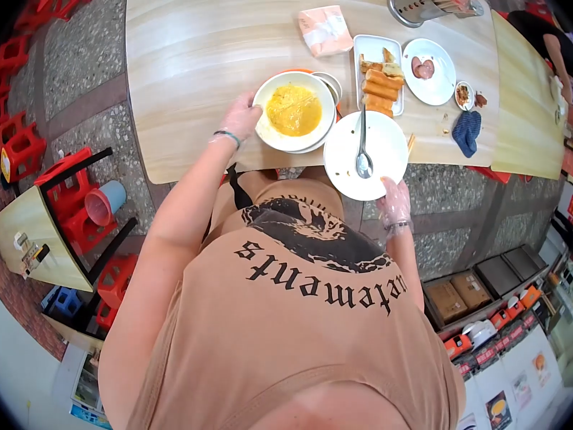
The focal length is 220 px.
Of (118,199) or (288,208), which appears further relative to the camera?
(118,199)

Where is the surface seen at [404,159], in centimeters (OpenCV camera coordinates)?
(23.6, -11.1, 38.7)

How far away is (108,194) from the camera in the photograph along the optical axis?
3.817 ft

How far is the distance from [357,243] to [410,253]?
0.678 feet

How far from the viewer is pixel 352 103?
483mm

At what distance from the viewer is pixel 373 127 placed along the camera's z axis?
0.387 metres

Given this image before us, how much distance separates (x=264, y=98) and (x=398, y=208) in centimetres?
34.7

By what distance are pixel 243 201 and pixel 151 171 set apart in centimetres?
33.3

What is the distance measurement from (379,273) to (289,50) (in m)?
0.500

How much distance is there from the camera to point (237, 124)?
353mm

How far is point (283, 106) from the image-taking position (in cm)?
43.8

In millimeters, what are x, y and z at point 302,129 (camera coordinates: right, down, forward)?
(37, -194, 470)

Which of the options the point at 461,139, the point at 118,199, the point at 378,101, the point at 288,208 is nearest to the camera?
the point at 288,208

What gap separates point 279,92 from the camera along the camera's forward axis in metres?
0.422

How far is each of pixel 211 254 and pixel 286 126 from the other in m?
0.358

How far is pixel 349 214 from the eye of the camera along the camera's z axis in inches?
58.65

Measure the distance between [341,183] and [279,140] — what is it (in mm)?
166

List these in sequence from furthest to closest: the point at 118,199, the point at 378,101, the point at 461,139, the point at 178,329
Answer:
the point at 118,199 → the point at 461,139 → the point at 378,101 → the point at 178,329

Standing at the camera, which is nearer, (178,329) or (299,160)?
(178,329)

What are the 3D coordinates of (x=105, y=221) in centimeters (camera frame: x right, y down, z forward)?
(-120.3, 3.9, 109.9)

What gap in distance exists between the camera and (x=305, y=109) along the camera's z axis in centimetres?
44.6

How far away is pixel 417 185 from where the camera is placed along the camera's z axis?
138.8 centimetres
